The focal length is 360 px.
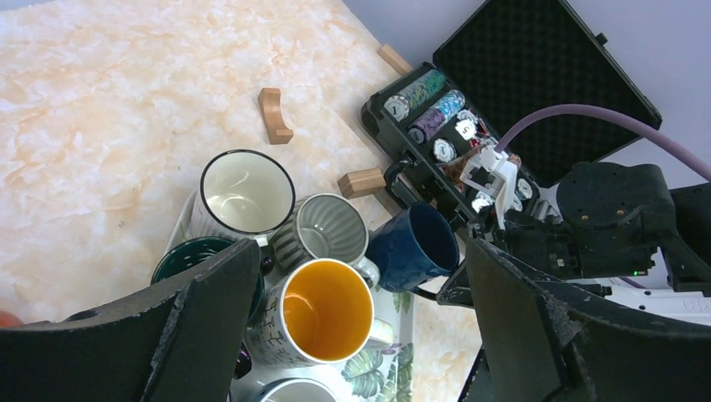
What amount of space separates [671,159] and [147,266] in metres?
0.783

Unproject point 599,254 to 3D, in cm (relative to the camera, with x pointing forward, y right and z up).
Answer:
(30.5, 20.3, -4.5)

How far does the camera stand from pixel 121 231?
1.189 feet

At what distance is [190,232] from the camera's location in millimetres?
386

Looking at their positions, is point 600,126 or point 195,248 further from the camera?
point 600,126

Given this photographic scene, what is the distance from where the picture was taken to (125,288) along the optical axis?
0.346 metres

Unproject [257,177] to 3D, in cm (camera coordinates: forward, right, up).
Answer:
(38.4, -11.0, 2.4)

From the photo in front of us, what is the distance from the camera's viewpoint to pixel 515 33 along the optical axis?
589 millimetres

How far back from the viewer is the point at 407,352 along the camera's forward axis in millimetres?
453

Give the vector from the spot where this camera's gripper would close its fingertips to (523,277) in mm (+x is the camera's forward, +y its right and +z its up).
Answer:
(-50, 45, -2)

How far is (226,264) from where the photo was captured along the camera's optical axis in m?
0.113

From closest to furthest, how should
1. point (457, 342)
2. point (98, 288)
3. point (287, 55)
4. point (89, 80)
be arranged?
point (98, 288) → point (89, 80) → point (457, 342) → point (287, 55)

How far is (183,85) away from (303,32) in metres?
0.244

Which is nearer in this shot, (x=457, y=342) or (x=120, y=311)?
(x=120, y=311)

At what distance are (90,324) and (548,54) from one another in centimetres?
67.7

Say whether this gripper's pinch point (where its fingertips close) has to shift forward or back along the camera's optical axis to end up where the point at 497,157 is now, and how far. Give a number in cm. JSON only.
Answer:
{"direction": "forward", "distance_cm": 19.4}

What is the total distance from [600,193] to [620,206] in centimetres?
1.6

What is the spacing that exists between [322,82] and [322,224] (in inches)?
10.18

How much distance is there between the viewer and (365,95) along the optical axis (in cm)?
62.8

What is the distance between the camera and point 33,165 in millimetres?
347

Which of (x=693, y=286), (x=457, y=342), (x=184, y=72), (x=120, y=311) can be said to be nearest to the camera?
(x=120, y=311)

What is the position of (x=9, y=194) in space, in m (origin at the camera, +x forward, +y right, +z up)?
(0.329, -0.323, 0.006)

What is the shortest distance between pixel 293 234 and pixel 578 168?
0.263 metres

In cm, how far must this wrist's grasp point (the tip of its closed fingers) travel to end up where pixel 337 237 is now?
30.1

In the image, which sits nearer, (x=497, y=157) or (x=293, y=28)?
(x=497, y=157)

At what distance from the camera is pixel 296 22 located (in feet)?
2.012

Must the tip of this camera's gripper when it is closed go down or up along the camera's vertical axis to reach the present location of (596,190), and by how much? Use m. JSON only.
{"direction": "up", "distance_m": 0.027}
